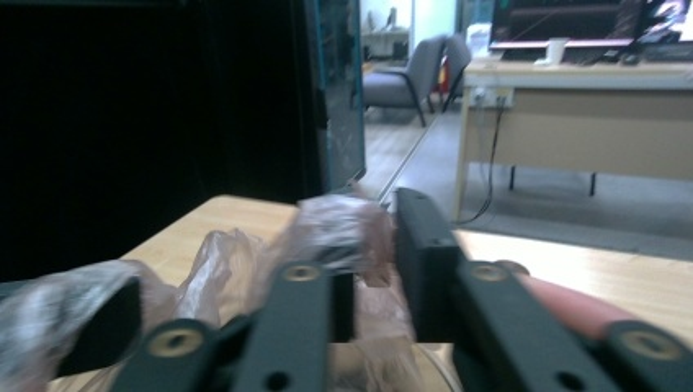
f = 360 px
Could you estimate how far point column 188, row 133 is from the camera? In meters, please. 1.435 m
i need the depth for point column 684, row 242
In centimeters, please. 153.1 cm
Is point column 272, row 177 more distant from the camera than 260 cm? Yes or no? no
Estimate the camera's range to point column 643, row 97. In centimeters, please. 128.3 cm
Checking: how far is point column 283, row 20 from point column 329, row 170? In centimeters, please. 68.8 cm
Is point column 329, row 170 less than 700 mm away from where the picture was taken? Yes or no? no
